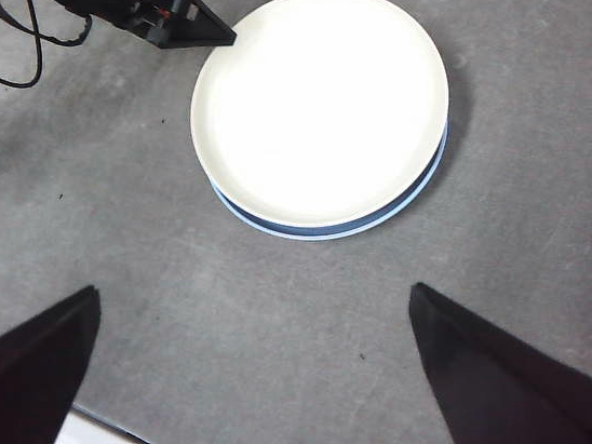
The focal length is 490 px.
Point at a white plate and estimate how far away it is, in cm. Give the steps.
Position in the image: (319, 115)
Endpoints: (192, 108), (447, 108)
Size in the image = 447 − 192 = 255 px
Actual size ≈ 20.5 cm
Distance = focal length × actual size / size in the image = 490 × 20.5 / 255 = 39.4 cm
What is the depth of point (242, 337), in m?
0.365
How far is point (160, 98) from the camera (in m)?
0.491
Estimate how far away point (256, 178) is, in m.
0.397
